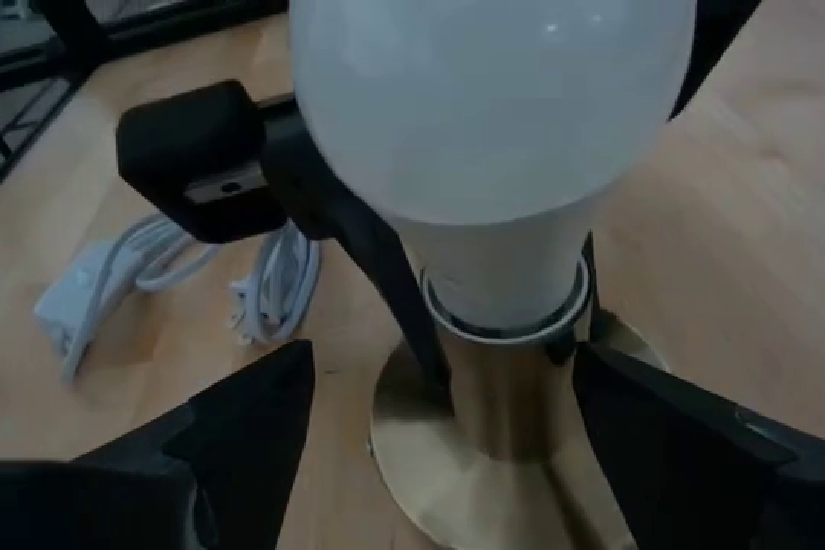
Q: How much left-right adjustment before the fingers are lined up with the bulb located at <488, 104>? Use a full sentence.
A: The sideways correction needed to align the end effector with the bulb located at <488, 104> is 0.2 cm to the right.
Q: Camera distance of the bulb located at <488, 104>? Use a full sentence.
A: Seen from the camera, the bulb located at <488, 104> lies at a depth of 6.5 cm.
